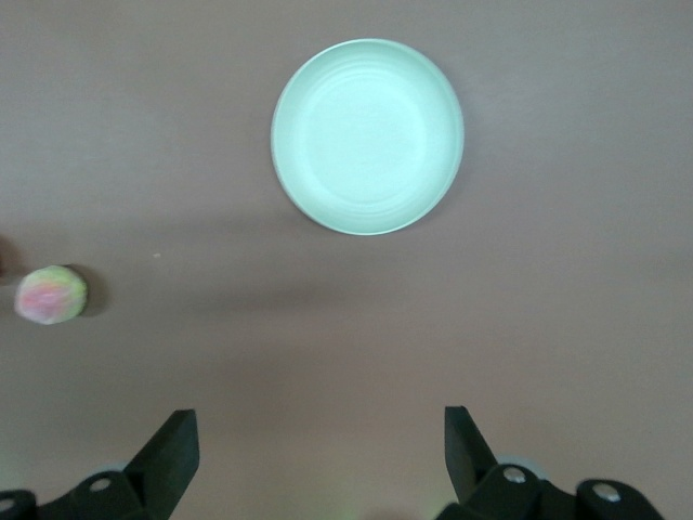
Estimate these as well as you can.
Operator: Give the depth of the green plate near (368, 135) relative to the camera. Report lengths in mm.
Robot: Around 508 mm.
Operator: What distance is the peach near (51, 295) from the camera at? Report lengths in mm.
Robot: Around 536 mm.
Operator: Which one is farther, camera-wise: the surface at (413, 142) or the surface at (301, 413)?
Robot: The surface at (301, 413).
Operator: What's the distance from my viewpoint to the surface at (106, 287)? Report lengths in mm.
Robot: Around 591 mm.
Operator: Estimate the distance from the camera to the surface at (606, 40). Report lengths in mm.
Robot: Around 467 mm.
